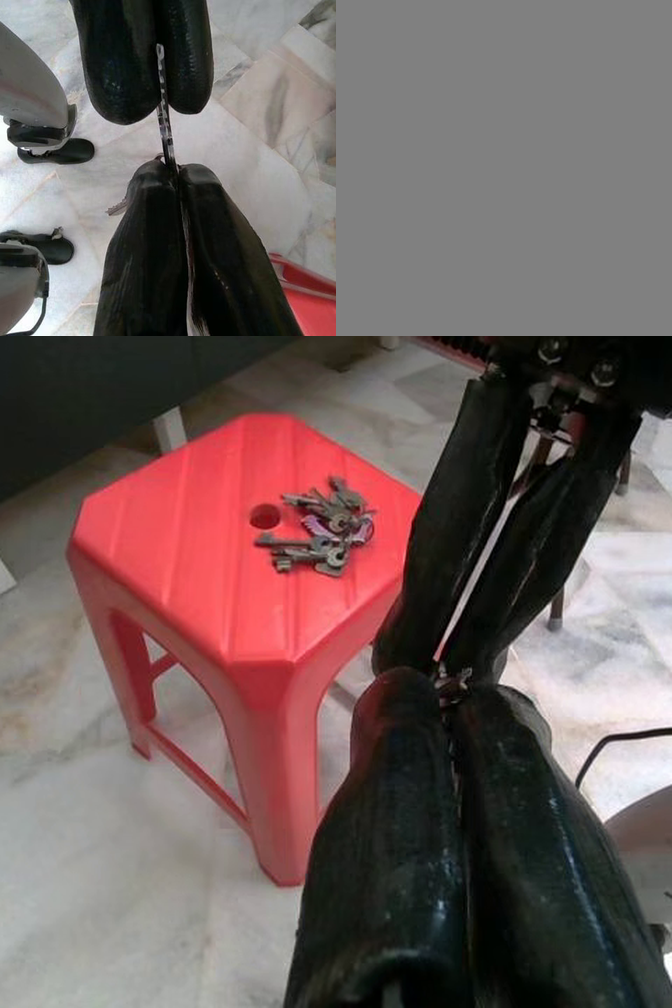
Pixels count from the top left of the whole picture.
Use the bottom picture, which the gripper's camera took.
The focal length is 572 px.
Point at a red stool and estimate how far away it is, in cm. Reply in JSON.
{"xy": [226, 590], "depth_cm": 45.8}
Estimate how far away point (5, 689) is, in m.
0.88
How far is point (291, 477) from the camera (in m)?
0.54
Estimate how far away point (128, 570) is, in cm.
46.5
